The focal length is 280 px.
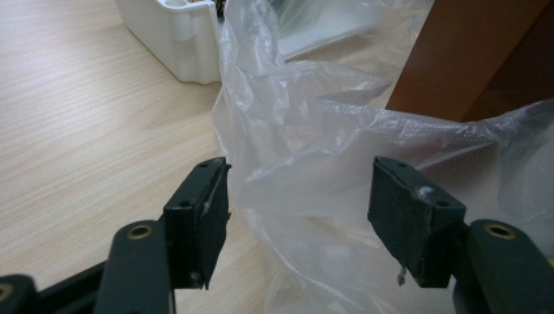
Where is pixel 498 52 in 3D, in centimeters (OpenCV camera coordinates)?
(8.1, -3.7, 10.1)

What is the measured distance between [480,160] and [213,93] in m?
0.222

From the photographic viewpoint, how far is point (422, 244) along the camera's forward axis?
0.229 ft

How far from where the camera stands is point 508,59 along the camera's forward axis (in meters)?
0.099

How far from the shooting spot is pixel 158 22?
0.741 feet

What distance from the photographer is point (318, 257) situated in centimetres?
16.2

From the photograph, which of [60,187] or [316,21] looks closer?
[60,187]

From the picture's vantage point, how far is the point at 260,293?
0.507ft

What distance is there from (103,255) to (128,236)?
4.79 inches

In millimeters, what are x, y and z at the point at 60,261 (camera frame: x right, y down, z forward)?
(-119, 58, 156)

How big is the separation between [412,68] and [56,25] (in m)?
0.387

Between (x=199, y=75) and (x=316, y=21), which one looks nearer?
(x=199, y=75)

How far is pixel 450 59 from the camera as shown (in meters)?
0.122

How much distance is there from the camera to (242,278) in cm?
15.9

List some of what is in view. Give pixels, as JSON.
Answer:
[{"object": "bag", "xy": [307, 131]}]

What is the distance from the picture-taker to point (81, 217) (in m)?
0.174

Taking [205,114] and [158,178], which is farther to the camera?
[205,114]

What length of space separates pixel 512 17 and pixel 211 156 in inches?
7.24
